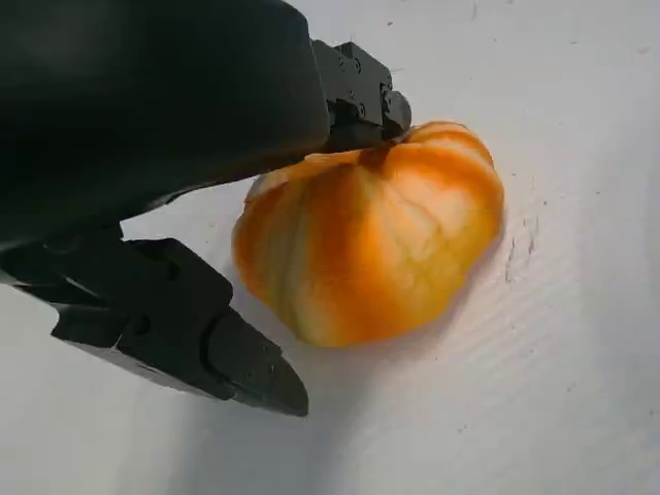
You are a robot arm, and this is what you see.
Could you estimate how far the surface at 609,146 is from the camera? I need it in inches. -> 6.9 in or so.
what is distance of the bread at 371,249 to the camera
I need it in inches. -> It's roughly 5.1 in from the lens.
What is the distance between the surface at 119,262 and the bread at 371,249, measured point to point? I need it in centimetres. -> The distance is about 7.5 cm.
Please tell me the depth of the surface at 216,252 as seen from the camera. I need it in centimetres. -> Depth: 22.1 cm.
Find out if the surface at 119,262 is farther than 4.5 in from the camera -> No.
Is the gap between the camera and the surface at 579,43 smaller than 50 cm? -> Yes.
